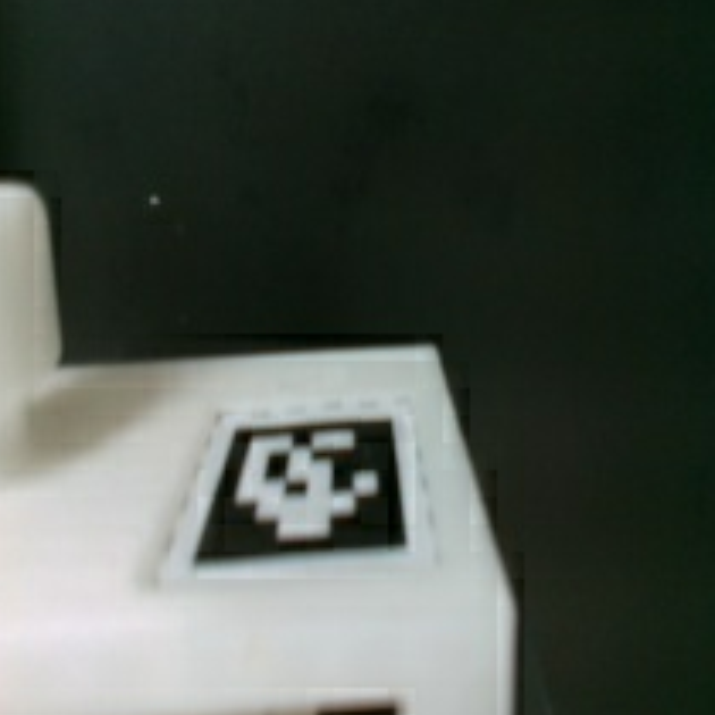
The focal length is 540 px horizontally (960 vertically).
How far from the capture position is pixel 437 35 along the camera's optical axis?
0.115 m

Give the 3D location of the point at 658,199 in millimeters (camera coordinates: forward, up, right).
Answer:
(120, 20, 68)

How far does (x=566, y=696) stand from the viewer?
14.2cm

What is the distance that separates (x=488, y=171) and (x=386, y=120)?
0.024 m

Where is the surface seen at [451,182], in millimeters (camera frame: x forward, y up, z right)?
(120, 22, 21)

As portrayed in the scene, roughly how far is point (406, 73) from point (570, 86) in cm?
3.6

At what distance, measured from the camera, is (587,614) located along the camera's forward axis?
5.42 inches

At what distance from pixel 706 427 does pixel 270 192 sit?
0.109m

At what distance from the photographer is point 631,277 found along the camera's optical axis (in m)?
0.123

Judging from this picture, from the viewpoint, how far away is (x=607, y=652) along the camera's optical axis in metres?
0.140

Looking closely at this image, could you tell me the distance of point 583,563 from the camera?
0.135 meters

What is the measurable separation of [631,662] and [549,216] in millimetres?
72

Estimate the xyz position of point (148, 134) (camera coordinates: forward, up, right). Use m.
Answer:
(0.120, 0.028, -0.046)

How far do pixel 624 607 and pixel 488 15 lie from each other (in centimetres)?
9.1

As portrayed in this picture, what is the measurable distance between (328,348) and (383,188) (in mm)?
25

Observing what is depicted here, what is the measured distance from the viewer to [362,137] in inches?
4.69

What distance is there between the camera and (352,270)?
0.124 m

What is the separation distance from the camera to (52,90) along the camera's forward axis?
0.119m
